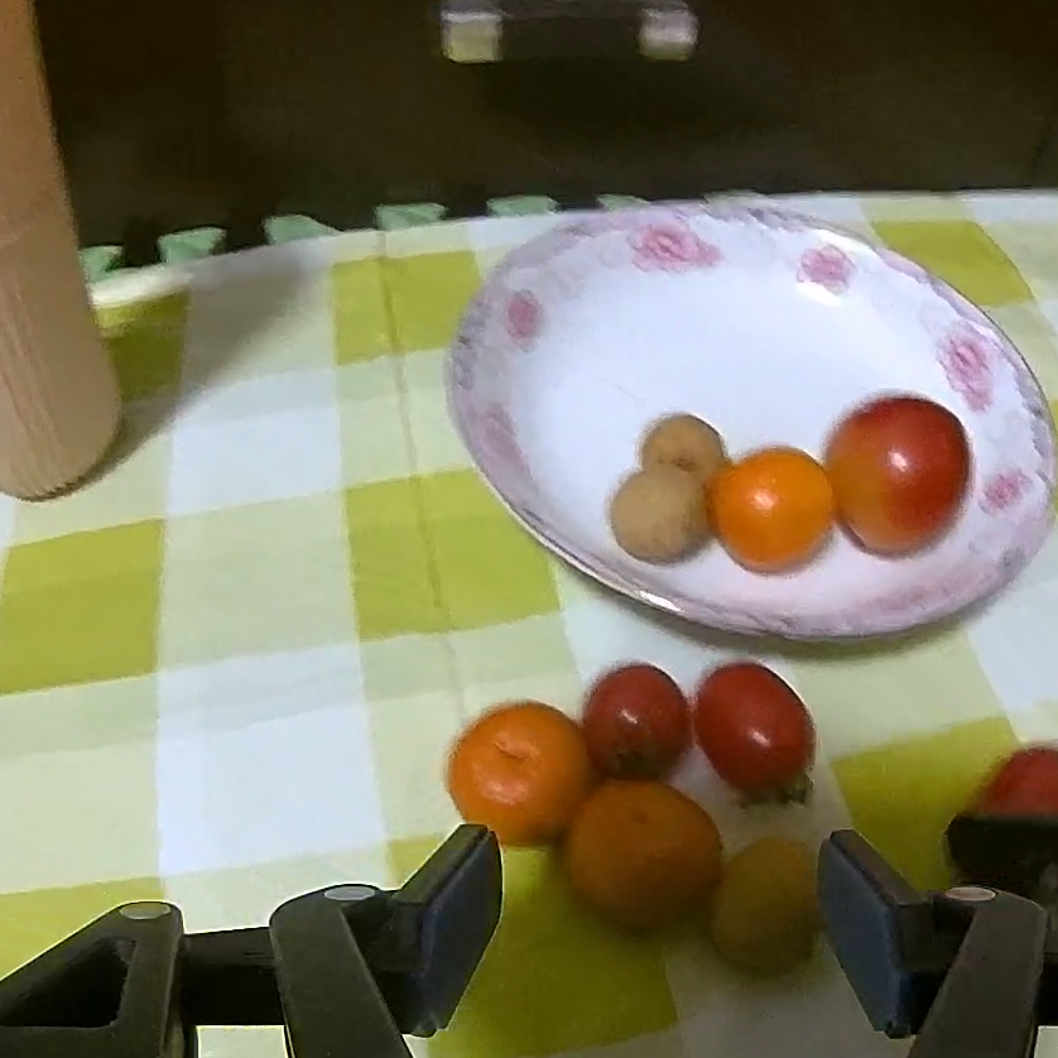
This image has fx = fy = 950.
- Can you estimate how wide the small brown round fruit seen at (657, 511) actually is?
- 2.5 cm.
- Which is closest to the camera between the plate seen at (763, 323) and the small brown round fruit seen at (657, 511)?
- The small brown round fruit.
